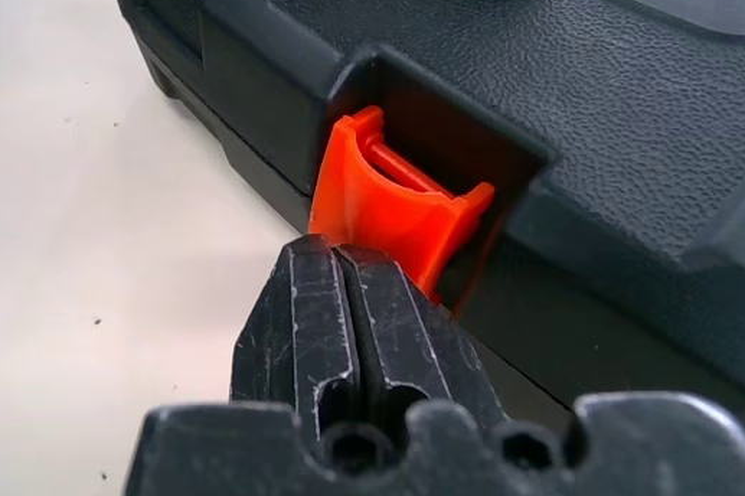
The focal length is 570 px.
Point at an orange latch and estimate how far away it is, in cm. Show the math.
Location: (392, 206)
Opposite edges: (323, 158), (469, 239)
Size in the image = √((469 - 323)² + (239 - 158)²) = 167 px
Real size ≈ 2.9 cm
Distance from the camera = focal length · real size / size in the image = 570 · 2.9 / 167 = 9.9 cm
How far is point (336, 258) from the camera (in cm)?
9.5
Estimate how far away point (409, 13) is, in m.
0.105
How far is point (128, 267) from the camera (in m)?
0.156
